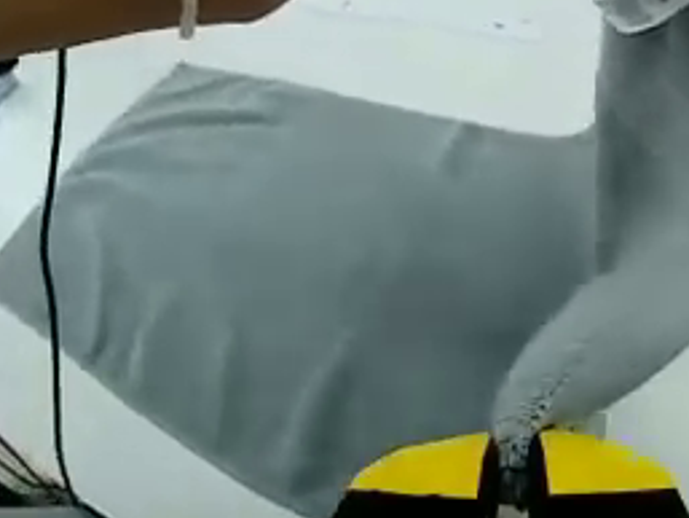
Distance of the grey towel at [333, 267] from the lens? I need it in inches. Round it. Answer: 16 in
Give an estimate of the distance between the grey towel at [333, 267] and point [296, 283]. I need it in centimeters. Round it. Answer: 3 cm
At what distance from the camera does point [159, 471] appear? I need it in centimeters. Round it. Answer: 33 cm
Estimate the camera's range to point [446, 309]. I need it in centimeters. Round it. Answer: 37 cm
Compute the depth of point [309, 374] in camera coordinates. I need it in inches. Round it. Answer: 14 in
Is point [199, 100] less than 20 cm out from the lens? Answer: No
